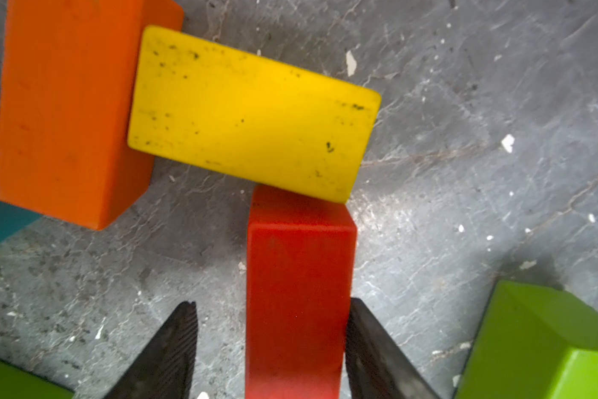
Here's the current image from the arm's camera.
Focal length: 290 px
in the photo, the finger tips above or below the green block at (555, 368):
above
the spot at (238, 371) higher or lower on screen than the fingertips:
lower
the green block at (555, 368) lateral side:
right
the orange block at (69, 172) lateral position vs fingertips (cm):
left by 5
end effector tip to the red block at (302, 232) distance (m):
0.04
